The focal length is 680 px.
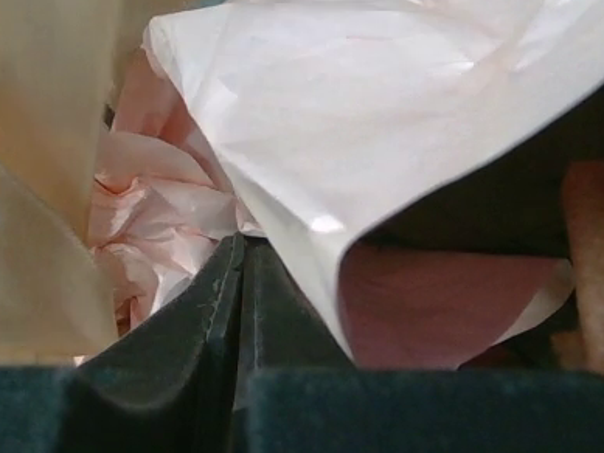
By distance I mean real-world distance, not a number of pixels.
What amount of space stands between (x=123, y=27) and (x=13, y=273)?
0.168 ft

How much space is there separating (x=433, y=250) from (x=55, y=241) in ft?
0.230

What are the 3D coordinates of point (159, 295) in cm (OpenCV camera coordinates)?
(-3.1, 1.5, 14.4)

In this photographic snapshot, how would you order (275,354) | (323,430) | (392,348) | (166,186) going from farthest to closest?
(166,186)
(392,348)
(275,354)
(323,430)

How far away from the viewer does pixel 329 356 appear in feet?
0.263

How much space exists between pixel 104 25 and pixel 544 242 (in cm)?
8.2

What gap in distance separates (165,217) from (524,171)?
7.5 centimetres

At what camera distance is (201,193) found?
14.4 cm

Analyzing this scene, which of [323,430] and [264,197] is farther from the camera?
[264,197]

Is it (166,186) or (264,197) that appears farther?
(166,186)

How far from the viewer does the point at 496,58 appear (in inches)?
2.82

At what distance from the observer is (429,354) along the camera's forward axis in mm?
104

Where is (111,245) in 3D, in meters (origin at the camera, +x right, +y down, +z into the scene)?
(-0.041, 0.004, 0.143)

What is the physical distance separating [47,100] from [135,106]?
0.022 metres

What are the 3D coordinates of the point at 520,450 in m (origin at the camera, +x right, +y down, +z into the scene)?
(0.010, 0.010, 0.032)

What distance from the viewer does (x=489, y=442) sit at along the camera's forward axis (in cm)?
3.2

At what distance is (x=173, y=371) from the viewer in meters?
0.077

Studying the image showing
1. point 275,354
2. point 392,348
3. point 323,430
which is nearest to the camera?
point 323,430

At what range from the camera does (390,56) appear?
79 mm

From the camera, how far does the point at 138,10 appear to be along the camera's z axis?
0.123 metres

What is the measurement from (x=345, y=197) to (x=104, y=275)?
77mm

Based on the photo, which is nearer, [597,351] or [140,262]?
[597,351]

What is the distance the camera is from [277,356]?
0.246 ft
